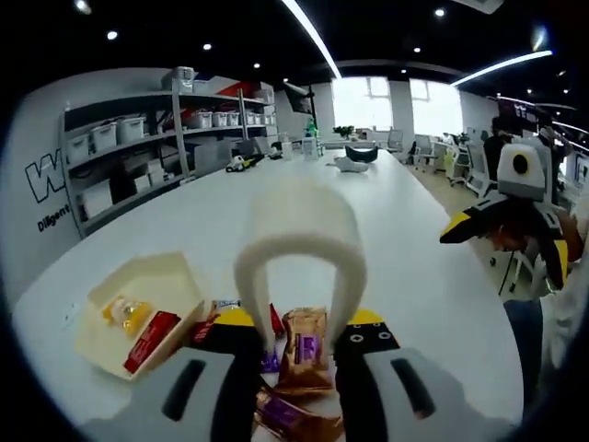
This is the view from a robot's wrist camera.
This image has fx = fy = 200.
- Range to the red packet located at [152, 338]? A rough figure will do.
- Approximately 115 mm.
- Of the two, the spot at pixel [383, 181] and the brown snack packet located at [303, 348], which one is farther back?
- The spot at pixel [383, 181].
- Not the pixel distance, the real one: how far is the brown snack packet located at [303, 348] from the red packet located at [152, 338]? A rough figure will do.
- Approximately 139 mm.
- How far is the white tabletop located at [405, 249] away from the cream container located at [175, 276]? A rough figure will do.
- Approximately 322 mm.
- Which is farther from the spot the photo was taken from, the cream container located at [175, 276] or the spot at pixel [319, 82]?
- The spot at pixel [319, 82].
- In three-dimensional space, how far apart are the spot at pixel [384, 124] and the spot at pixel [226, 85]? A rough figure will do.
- Approximately 4216 mm.
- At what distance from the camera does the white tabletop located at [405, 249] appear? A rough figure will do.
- Approximately 241 mm.
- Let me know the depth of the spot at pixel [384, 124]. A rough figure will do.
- Approximately 4626 mm.
